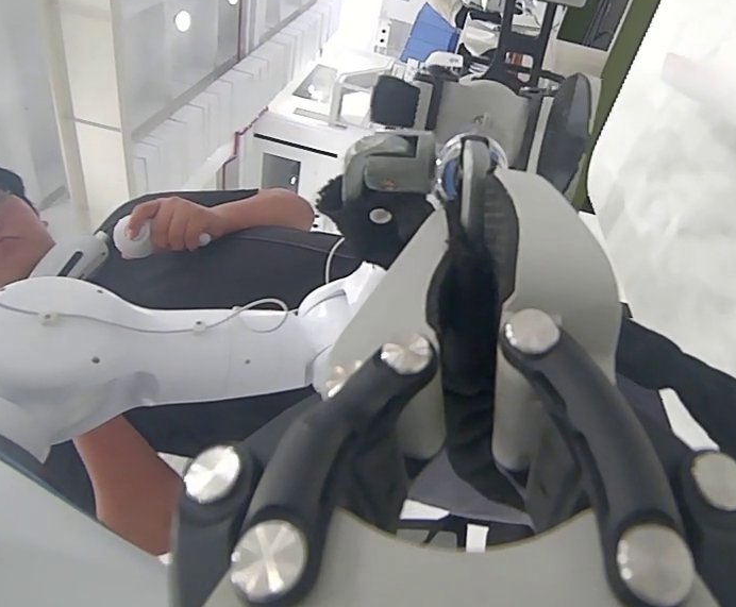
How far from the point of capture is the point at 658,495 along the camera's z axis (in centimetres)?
6.7

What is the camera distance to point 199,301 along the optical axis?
799 millimetres

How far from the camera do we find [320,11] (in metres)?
6.483

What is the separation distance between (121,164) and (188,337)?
19.780 ft

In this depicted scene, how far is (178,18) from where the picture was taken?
587.0 cm

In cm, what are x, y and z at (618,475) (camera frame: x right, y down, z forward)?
(3.5, 2.4, 7.0)

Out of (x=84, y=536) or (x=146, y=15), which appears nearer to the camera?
(x=84, y=536)

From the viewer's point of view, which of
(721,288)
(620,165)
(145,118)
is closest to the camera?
(721,288)

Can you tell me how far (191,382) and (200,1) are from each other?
22.589ft

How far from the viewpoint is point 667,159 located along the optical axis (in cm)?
36.4

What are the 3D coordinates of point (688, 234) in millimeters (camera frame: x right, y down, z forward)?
(225, -46, 323)

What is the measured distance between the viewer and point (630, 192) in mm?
422

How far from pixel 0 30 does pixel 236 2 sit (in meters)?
2.804

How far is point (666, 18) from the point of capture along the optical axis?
1.281 ft

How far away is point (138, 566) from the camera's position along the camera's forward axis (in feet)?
1.282

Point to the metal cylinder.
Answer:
(468, 154)

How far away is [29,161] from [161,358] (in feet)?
19.985

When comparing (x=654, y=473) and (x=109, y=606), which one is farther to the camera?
(x=109, y=606)
